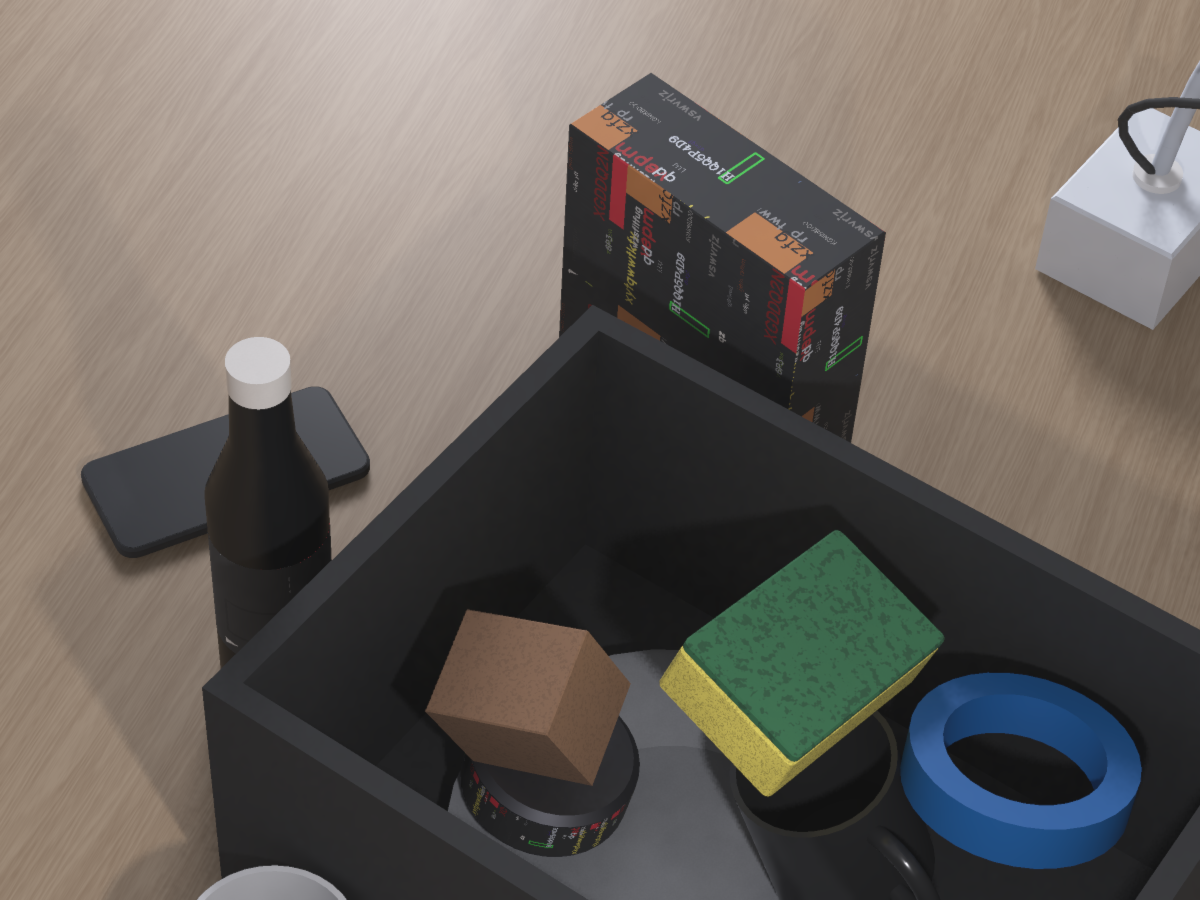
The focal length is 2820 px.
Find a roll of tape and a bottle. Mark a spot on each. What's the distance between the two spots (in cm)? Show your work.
Roll of tape: at (1000, 817), depth: about 124.7 cm
Bottle: at (262, 499), depth: about 133.6 cm
Difference across the image: about 36.5 cm
Depth difference = 133.6 - 124.7 = 8.9 cm
Total distance = sqrt(difference across the image^2 + depth difference^2) = sqrt(36.5^2 + 8.9^2) = 37.6 cm
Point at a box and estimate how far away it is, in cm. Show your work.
Position in the image: (719, 251)
Edges: (566, 190), (873, 302)
Apparent size = sqrt((873 - 566)^2 + (302 - 190)^2) = 327 px
Real size: about 17.7 cm
Depth = focal length * real size / apparent size = 2820 * 17.7 / 327 = 152.6 cm
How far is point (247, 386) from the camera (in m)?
1.289
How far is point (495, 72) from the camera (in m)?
1.788
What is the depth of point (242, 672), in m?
1.254
